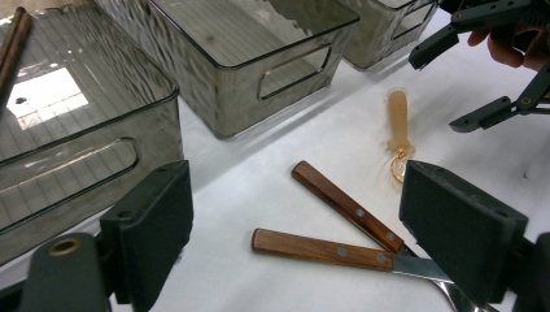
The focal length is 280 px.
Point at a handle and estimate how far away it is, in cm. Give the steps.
Position in the image: (311, 178)
Edge pixels: (296, 167), (399, 249)
Span in pixels = sqrt((399 - 296)^2 + (249 - 167)^2) = 132 px
Actual span: about 9.5 cm
Distance from the camera = focal length * actual span / span in pixels = 280 * 9.5 / 132 = 20.2 cm
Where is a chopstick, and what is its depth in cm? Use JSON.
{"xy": [14, 42], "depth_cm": 25.6}
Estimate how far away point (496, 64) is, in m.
0.397
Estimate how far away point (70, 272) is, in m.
0.053
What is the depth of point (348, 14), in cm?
25.3
